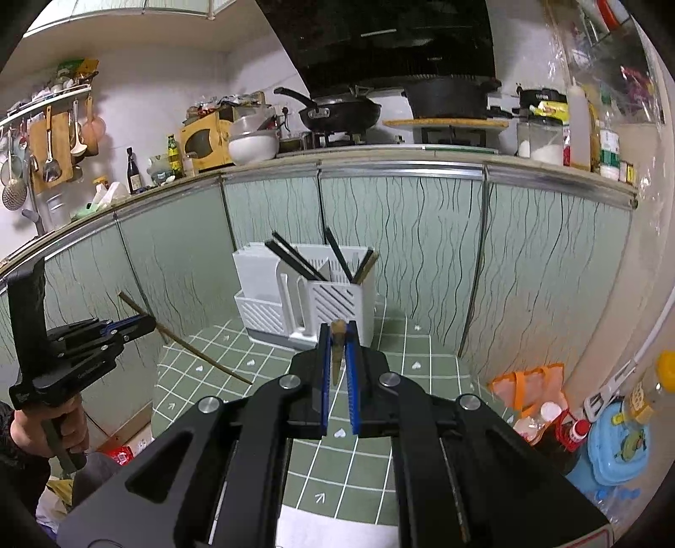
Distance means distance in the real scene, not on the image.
1. What is the distance between the spot at <468, 353> and the spot at <274, 405>, measured point to point?
Approximately 790 mm.
2. What's farther from the viewpoint: the spot at <208, 288> or the spot at <468, 353>?
The spot at <208, 288> sits farther back.
3. From where this photo was taken, how far away is the spot at <274, 405>?
68 mm or so.
4. is the spot at <402, 131> more distant from the lens than the spot at <378, 164>
Yes or no?
yes
5. Measure how far the spot at <402, 131> and the spot at <449, 392> are from each other.
Approximately 1092 mm.
6. please estimate depth for the spot at <449, 392>
343 mm.
7. What's the camera's distance to the spot at <360, 84>?
Approximately 979 mm.
8. Next, the distance between the spot at <360, 84> and the spot at <208, 288>.
They're about 1127 mm apart.
